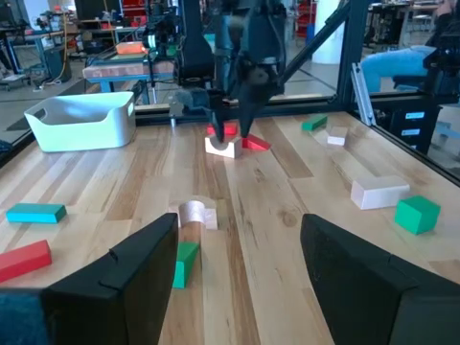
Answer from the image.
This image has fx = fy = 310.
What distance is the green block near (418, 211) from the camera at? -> It's 13.4in away.
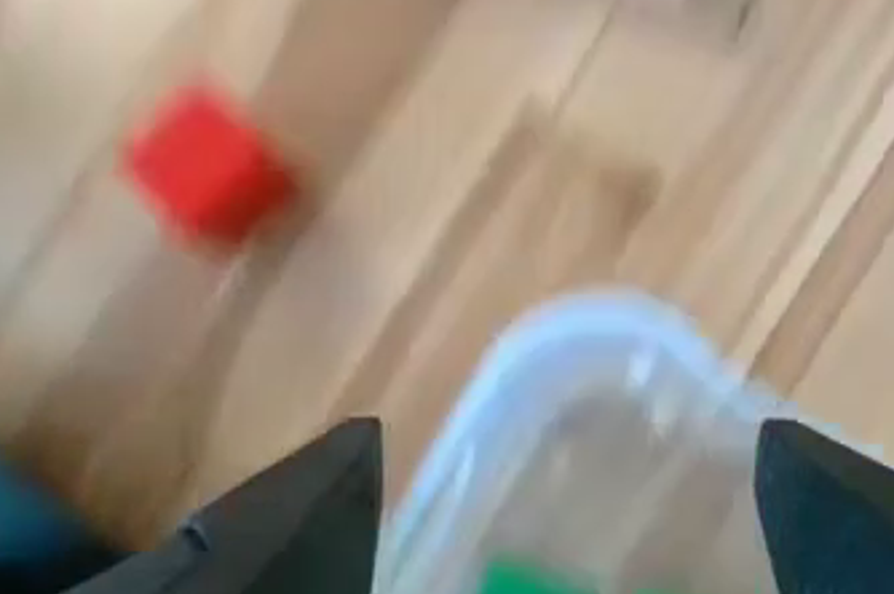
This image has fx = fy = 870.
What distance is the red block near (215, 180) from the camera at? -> It's 8.5in away.
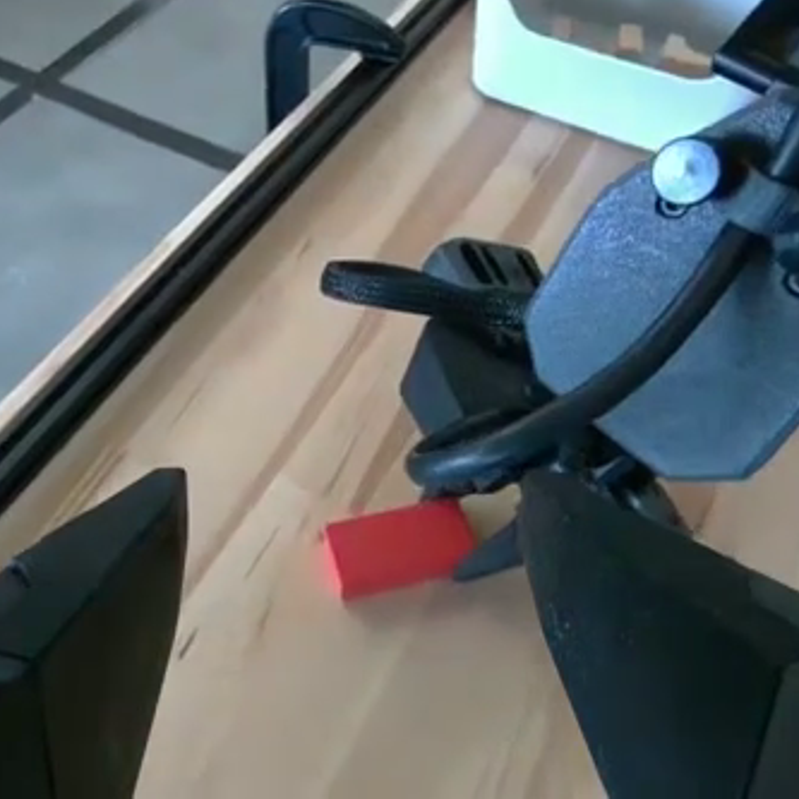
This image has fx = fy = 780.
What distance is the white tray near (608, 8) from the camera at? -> It's 22.2in away.
